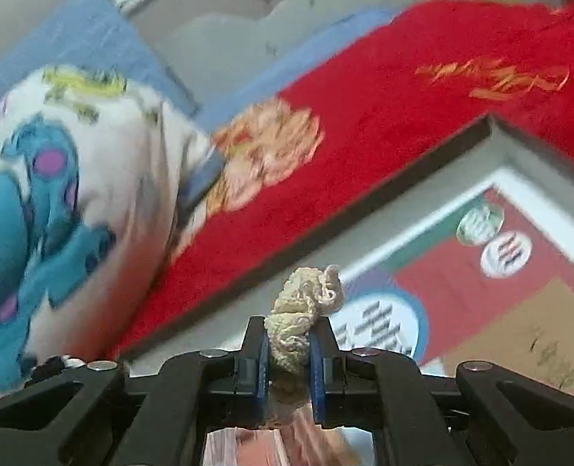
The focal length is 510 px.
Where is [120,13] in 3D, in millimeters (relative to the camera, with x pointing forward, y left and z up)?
(1073, 389, 507)

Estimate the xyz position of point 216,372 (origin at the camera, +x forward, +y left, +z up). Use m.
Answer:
(0.097, 0.014, -0.027)

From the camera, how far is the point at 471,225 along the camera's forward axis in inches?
11.60

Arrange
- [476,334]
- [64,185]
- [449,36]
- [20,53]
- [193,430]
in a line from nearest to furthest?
[193,430], [476,334], [64,185], [449,36], [20,53]

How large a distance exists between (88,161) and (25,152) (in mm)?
67

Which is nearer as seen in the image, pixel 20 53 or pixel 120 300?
pixel 120 300

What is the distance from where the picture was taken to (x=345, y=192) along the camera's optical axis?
0.425 metres

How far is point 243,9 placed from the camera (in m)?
1.134

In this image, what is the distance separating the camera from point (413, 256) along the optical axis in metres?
0.307

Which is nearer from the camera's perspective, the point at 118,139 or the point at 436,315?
the point at 436,315

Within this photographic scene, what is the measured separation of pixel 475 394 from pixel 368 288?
234 millimetres

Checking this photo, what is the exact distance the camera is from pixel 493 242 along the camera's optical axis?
27.4 centimetres

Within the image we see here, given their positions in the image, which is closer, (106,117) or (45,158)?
(45,158)

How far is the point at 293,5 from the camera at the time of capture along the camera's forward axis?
115.4cm

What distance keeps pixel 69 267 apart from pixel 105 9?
85.0 centimetres

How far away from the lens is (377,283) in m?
0.310

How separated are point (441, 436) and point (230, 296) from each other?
294mm

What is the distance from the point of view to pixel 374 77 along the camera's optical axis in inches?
23.21

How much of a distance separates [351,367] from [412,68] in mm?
510

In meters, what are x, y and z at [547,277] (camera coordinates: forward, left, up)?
(0.233, -0.130, -0.024)

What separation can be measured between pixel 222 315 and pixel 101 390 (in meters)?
0.278

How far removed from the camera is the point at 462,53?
0.502 meters

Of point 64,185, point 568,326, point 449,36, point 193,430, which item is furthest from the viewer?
point 449,36
